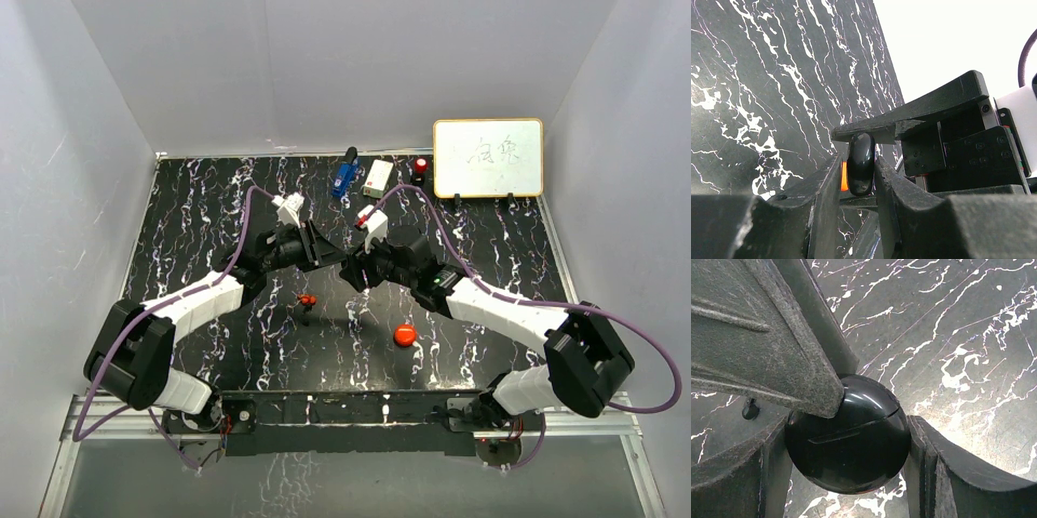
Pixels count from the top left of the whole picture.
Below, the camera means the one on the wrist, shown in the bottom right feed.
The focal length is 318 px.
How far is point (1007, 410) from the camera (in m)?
0.27
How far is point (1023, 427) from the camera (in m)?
0.27
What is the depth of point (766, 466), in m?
0.10
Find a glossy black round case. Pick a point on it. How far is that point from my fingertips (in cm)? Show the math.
Where the fingertips would meet: pixel (850, 420), depth ≈ 14.9 cm
Glossy black round case: pixel (843, 430), depth ≈ 11.4 cm
Forward = object depth - fingertip depth = 11.4 - 14.9 = -3.5 cm
Right of the fingertips ≈ -0.1 cm
Down from the fingertips ≈ 0.0 cm
Total distance = sqrt(forward^2 + right^2 + down^2) = sqrt((-3.5)^2 + (-0.1)^2 + 0.0^2) = 3.5 cm
